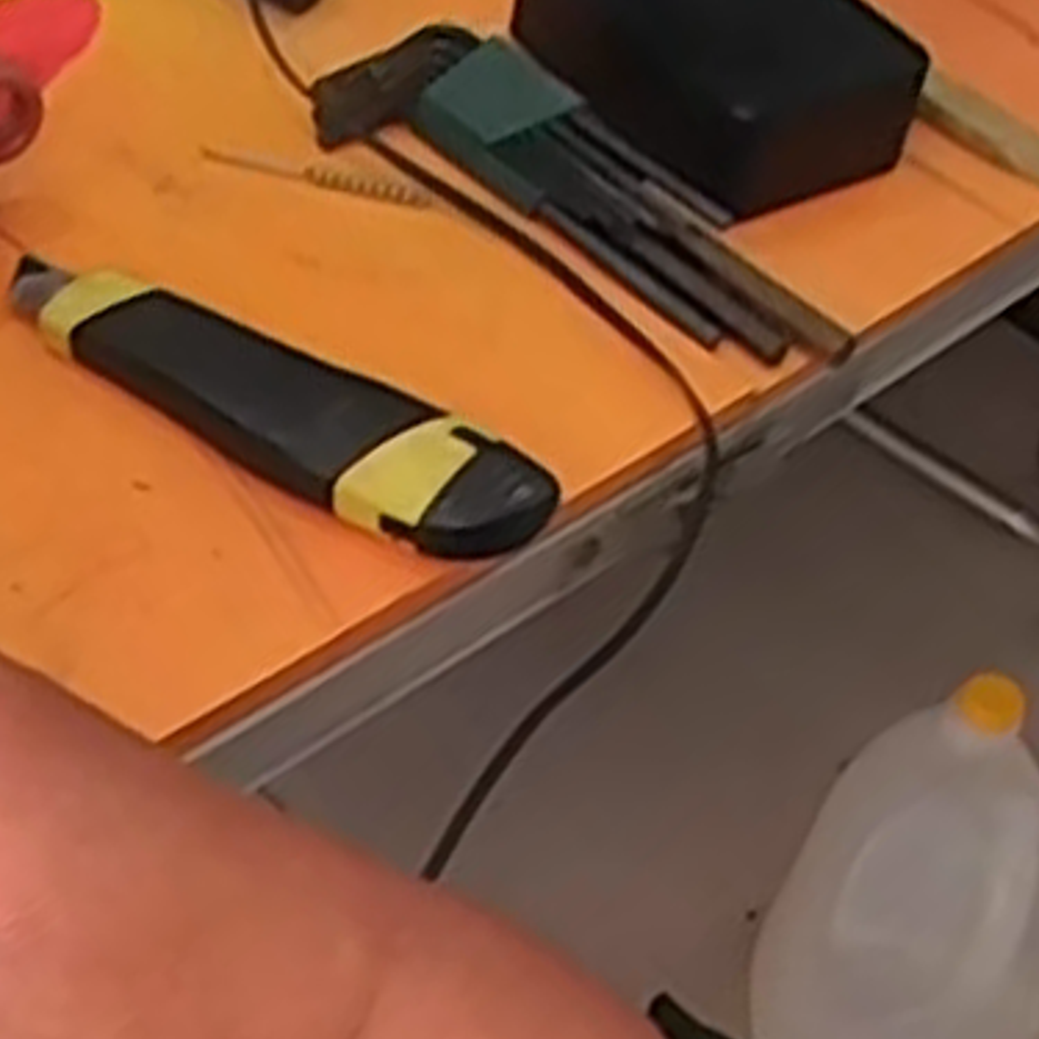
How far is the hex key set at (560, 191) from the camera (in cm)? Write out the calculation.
Opposite edges: (322, 74), (849, 353)
Physical span across the view ≈ 17.6 cm
Span in pixels = sqrt((849 - 322)^2 + (353 - 74)^2) = 596 px
Focal length ≈ 1830 px
Depth = focal length * physical span / span in pixels = 1830 * 17.6 / 596 = 54.0 cm
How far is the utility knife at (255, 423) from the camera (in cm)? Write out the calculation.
Opposite edges: (9, 288), (539, 534)
Physical span across the view ≈ 15.1 cm
Span in pixels = sqrt((539 - 9)^2 + (534 - 288)^2) = 584 px
Depth = focal length * physical span / span in pixels = 1830 * 15.1 / 584 = 47.3 cm
